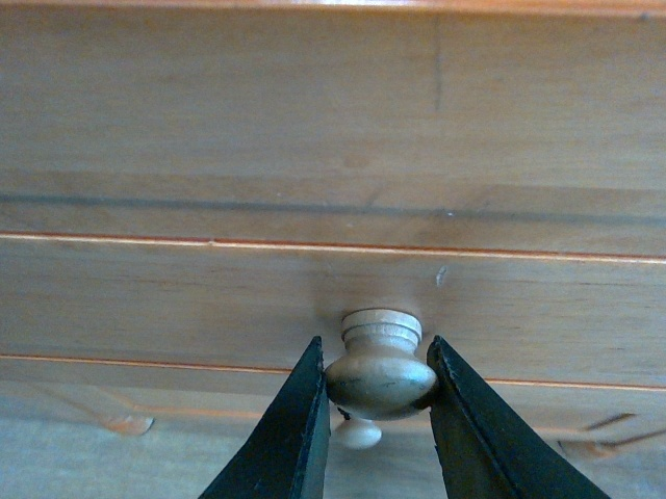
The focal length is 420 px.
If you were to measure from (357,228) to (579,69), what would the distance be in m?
0.035

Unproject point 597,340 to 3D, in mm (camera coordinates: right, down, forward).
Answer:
(61, 20, 96)

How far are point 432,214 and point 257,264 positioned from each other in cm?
3.3

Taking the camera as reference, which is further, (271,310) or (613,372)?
(613,372)

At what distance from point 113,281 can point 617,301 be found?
0.099 metres

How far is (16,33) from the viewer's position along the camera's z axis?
0.148 feet

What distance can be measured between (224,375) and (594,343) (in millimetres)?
110

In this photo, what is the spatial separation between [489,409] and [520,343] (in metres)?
0.034

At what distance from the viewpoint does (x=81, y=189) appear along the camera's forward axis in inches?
2.47

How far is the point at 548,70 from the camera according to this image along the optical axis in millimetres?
44

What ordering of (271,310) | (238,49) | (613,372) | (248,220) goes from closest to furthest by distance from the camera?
1. (238,49)
2. (248,220)
3. (271,310)
4. (613,372)

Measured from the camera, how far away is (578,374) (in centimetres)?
11.8

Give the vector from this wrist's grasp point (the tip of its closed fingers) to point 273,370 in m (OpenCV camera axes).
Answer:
(-0.027, 0.014, 0.029)

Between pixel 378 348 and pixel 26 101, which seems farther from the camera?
pixel 378 348

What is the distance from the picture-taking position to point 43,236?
0.236 ft

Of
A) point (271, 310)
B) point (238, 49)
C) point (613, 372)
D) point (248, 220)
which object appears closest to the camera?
point (238, 49)

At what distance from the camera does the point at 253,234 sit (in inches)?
2.71

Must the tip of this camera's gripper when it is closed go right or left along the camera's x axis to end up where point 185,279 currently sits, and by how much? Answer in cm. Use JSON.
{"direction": "left", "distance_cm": 3.7}

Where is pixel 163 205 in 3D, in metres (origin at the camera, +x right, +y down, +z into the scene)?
(-0.026, -0.008, 0.064)

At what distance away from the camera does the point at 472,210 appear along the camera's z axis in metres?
0.062

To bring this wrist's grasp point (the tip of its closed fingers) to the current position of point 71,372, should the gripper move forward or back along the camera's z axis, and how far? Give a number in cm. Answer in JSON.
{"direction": "forward", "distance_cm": 4.8}

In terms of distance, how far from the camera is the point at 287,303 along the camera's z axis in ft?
0.290

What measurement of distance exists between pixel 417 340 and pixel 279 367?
2.06 inches

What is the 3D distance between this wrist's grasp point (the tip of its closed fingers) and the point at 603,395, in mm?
91

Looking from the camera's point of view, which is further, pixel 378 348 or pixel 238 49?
pixel 378 348

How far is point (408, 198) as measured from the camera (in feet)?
0.198

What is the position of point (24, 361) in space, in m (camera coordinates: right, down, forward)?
(-0.104, 0.036, 0.138)
